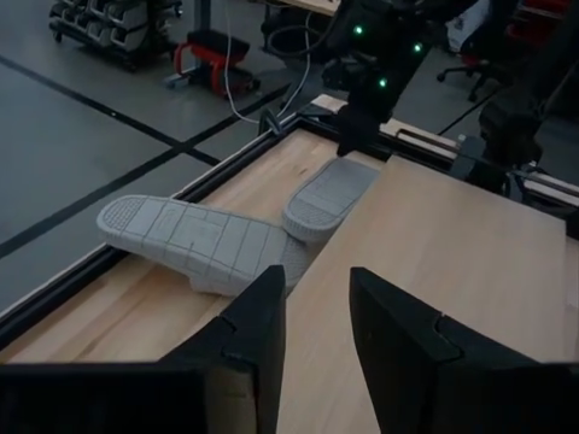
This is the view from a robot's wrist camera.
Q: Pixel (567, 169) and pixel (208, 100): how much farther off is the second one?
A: 43.5 centimetres
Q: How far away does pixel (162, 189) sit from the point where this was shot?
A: 204.7 centimetres
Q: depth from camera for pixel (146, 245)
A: 42.4 centimetres
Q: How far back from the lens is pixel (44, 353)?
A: 38.0 centimetres
